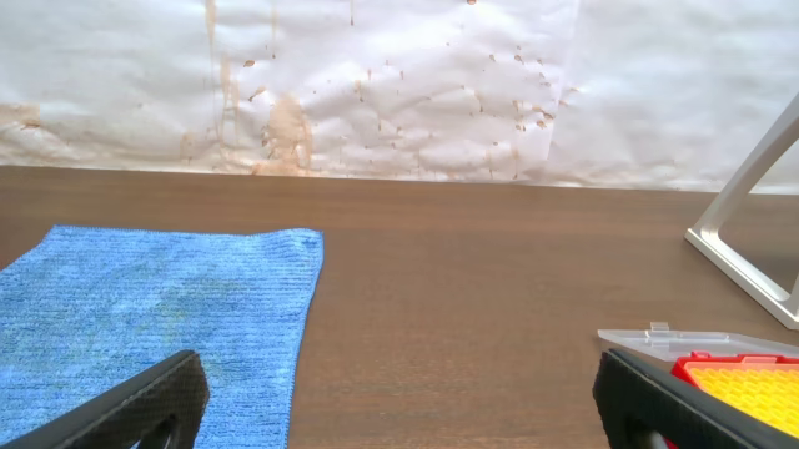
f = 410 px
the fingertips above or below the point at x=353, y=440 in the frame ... Above
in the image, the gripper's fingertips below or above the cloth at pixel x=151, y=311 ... Below
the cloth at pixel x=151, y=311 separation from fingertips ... 321 millimetres
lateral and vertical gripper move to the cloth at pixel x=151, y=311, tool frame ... Left: 216 millimetres and down: 144 millimetres
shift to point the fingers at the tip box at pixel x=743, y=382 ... Right: 208 millimetres and down: 121 millimetres
